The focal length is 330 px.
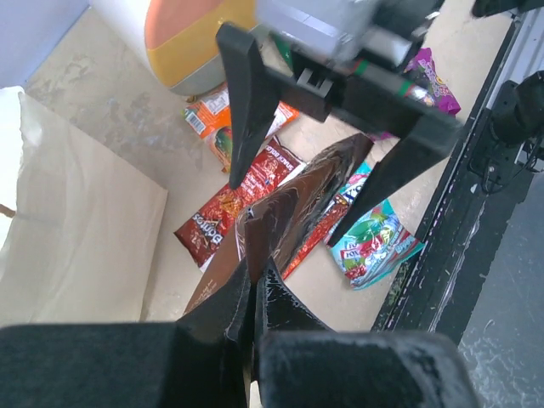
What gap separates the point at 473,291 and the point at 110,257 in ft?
1.756

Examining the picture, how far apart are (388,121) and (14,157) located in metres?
0.250

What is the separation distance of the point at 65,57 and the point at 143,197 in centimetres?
34.1

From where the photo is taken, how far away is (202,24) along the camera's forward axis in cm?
41.6

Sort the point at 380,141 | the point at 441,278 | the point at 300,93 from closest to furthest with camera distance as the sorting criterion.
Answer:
the point at 300,93 < the point at 441,278 < the point at 380,141

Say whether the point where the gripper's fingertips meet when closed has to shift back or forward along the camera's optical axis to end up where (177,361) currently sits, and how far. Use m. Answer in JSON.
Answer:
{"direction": "back", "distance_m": 0.112}

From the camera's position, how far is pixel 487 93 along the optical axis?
61.1cm

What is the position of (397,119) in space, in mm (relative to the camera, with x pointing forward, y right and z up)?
(176, 65, 47)

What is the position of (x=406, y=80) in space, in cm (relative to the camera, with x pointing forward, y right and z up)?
(16.1, 6.4, 6.2)

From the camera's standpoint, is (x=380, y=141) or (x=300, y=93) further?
(x=380, y=141)

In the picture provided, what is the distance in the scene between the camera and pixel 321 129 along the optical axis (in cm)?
57.6

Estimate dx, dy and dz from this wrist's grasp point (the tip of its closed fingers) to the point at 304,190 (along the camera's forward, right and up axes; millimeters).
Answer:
(22, 23, 33)

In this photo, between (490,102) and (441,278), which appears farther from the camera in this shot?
(490,102)

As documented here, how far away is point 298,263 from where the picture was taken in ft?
1.696

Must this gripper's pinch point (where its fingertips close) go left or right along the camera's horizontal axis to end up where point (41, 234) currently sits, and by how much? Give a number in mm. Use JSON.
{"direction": "left", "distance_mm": 168}

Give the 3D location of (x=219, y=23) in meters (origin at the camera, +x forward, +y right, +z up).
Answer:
(0.436, -0.075, 0.244)

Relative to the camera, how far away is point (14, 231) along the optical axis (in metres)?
0.218

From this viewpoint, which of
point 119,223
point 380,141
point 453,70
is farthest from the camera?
point 453,70

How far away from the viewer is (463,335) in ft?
1.689

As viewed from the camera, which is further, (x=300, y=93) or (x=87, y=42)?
(x=87, y=42)

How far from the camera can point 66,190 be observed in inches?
10.76

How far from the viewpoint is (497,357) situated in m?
0.512

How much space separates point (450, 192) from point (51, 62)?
73.1cm

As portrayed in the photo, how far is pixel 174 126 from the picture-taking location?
561 mm

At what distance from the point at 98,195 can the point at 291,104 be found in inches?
8.46

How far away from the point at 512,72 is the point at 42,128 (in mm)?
757

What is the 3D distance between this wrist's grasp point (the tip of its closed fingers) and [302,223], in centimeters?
4.0
